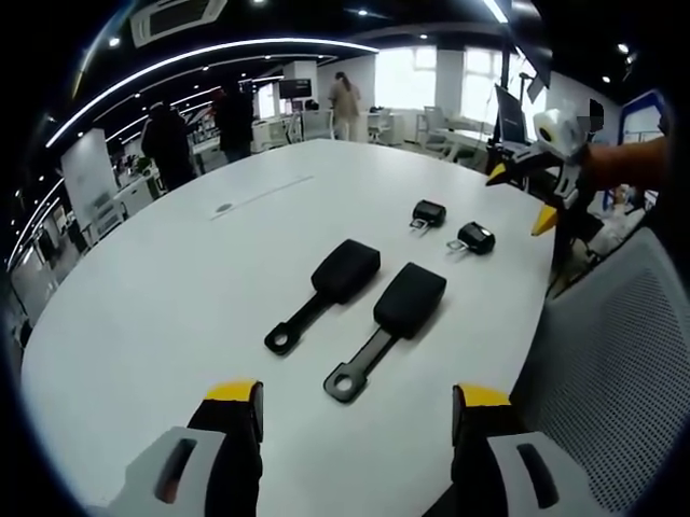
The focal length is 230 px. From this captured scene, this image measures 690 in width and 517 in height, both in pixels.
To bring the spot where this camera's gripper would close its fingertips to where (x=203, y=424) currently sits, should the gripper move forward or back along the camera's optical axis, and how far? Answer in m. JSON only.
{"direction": "back", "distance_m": 0.057}

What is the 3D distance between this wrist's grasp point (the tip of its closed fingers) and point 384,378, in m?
0.077

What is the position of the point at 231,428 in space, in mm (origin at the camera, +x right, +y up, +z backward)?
(-46, -57, -61)

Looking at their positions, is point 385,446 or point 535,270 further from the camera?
point 535,270

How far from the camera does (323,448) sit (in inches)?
5.40

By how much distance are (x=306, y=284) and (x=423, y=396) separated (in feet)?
0.575

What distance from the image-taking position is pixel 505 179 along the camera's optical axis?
0.276 meters

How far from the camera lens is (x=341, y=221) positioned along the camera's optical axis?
0.361 m

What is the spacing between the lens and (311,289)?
0.847 ft

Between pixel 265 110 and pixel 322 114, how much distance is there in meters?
1.499

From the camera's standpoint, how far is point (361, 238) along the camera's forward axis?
12.86 inches

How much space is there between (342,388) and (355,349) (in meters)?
0.040

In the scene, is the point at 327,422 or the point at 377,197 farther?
the point at 377,197

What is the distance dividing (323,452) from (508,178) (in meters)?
0.415

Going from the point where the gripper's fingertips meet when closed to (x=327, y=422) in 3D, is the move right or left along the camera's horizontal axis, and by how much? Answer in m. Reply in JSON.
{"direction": "left", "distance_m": 0.025}

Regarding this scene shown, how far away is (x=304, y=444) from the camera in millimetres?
139

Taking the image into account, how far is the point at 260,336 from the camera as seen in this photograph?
0.696ft

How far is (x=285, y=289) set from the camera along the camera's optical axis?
0.850ft

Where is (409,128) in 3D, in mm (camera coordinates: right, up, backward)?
(1095, 2883, -3778)

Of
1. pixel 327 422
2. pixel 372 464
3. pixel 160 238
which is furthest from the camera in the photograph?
pixel 160 238

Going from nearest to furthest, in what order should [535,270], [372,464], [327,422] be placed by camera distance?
[372,464], [327,422], [535,270]

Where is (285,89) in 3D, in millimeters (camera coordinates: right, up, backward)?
(-1106, 2953, -2653)

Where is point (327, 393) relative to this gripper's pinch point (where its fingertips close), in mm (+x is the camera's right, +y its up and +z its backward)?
(-26, -43, -57)

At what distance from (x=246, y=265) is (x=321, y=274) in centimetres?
12.5

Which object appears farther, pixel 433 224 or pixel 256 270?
pixel 433 224

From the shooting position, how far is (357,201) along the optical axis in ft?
1.353

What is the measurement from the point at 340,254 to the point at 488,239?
0.734 feet
